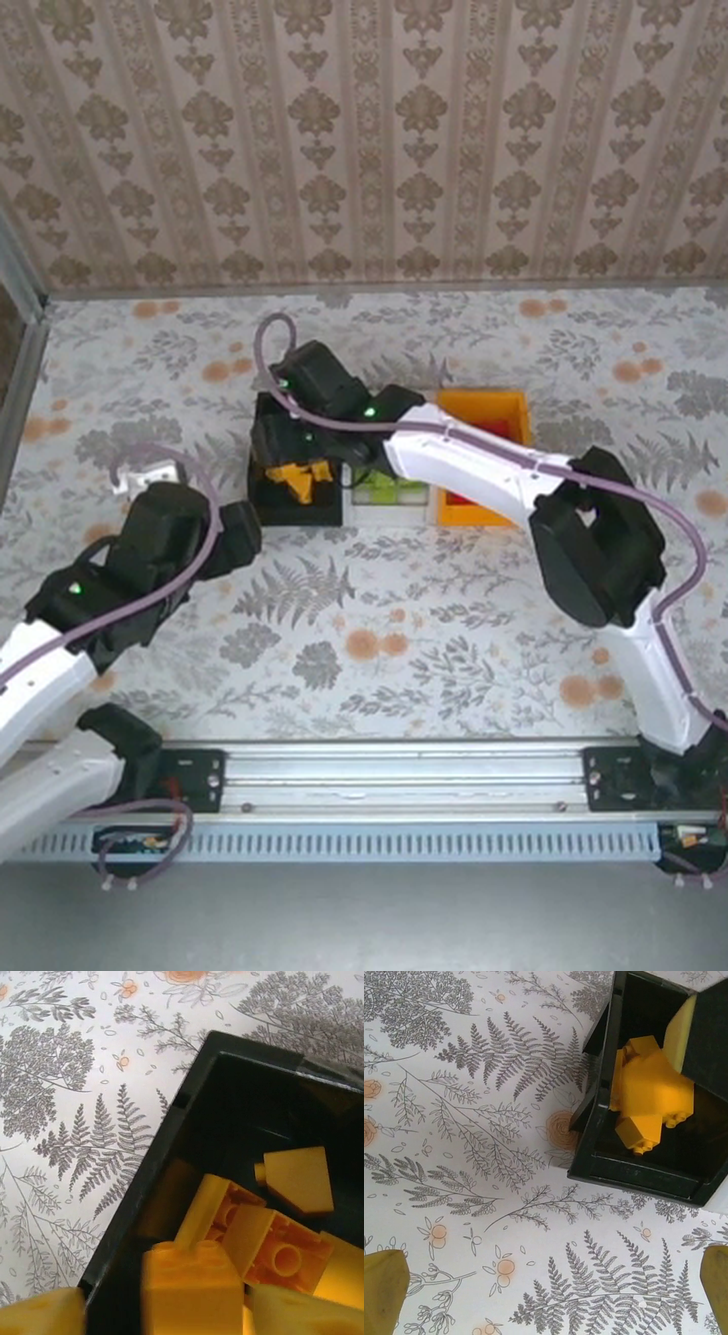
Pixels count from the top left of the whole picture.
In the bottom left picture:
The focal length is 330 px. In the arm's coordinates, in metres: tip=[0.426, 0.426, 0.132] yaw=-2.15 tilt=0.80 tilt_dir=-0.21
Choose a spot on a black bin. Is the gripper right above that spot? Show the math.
Black bin: pixel (245, 1090)
Where the gripper would land: (173, 1300)
Offset right in the image ≈ 0.023 m
Offset up in the image ≈ 0.088 m
Image right, in the arm's axes = (cos(yaw), sin(yaw)) = (cos(-2.15), sin(-2.15)) = (-0.547, -0.837)
Image up, in the arm's axes = (-sin(yaw), cos(yaw)) = (0.837, -0.547)
Move = offset right × image right + offset up × image up = 0.023 × (-0.547, -0.837) + 0.088 × (0.837, -0.547) = (0.061, -0.067) m
Goal = tip + move = (0.426, 0.426) + (0.061, -0.067) = (0.487, 0.359) m
Distance to move = √(0.061² + (-0.067)²) = 0.091 m
Lined up (within 0.02 m)? 0.091 ≥ 0.02, so no
